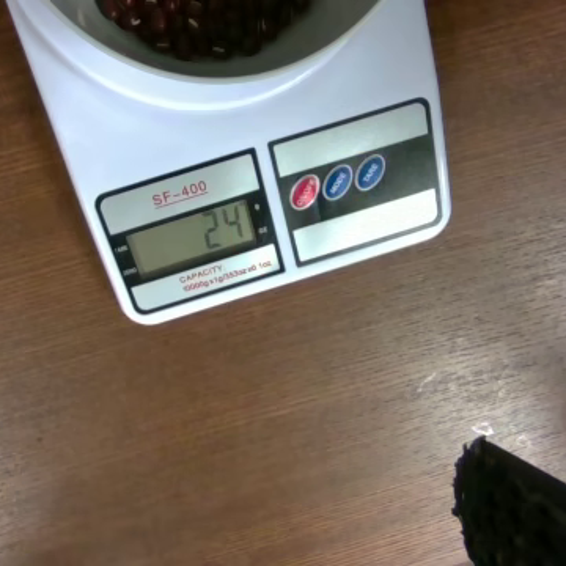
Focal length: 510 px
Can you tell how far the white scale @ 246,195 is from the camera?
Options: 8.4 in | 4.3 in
8.4 in
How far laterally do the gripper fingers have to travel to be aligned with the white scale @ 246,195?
Right: 0.3 in
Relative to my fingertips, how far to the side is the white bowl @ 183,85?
Left: 0.6 in
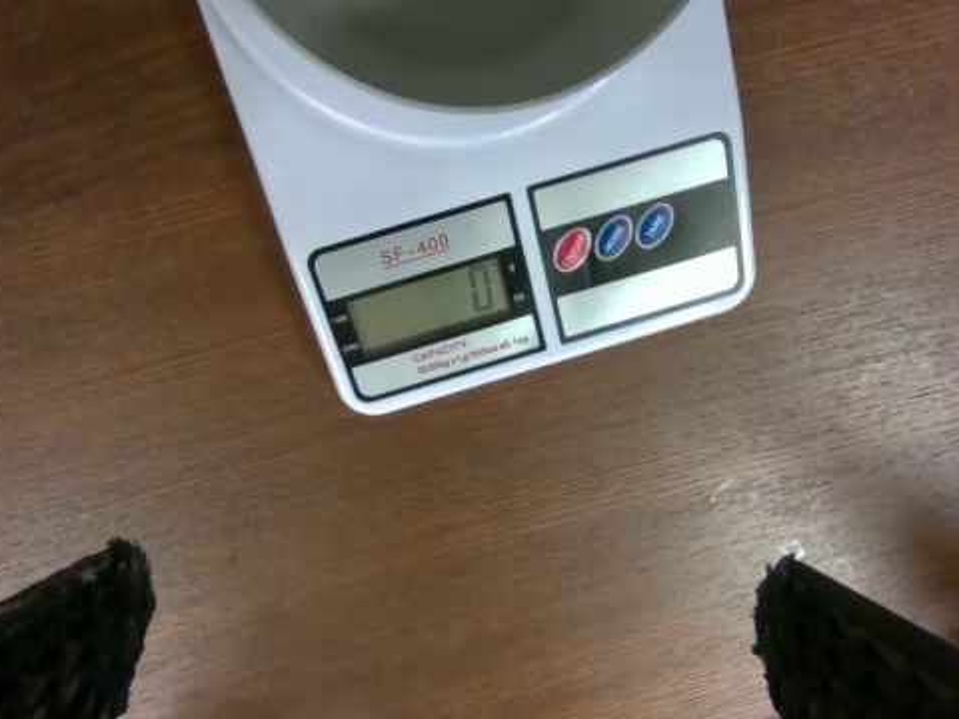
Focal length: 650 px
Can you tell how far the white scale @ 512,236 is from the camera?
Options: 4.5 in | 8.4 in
8.4 in
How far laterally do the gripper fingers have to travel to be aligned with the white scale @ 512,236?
Right: 0.6 in
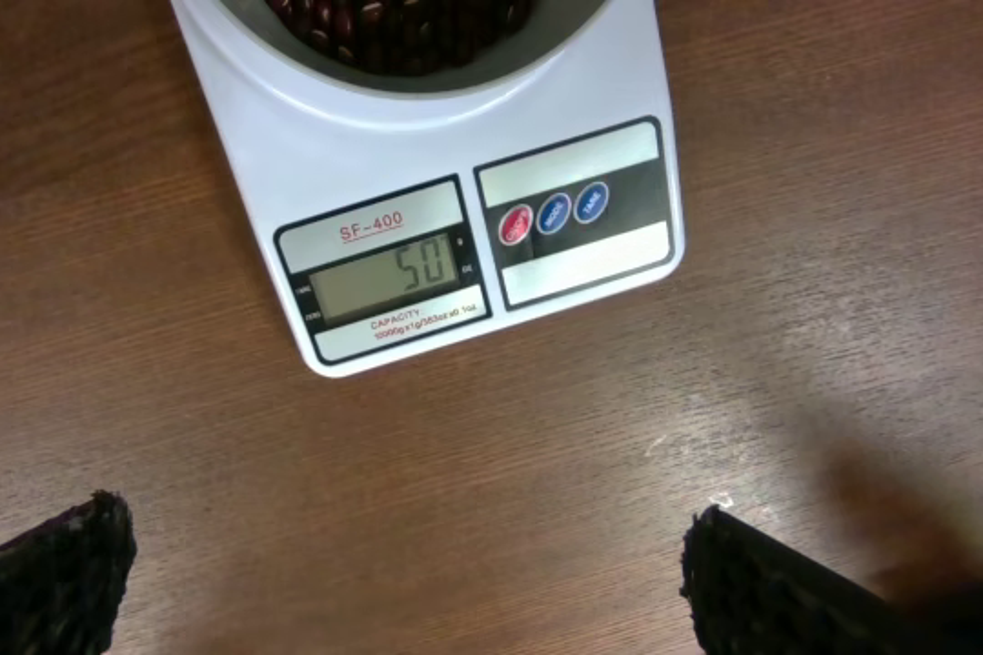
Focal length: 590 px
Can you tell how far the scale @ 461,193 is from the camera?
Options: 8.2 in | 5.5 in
8.2 in
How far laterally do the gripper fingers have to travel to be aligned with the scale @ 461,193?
Right: 0.6 in
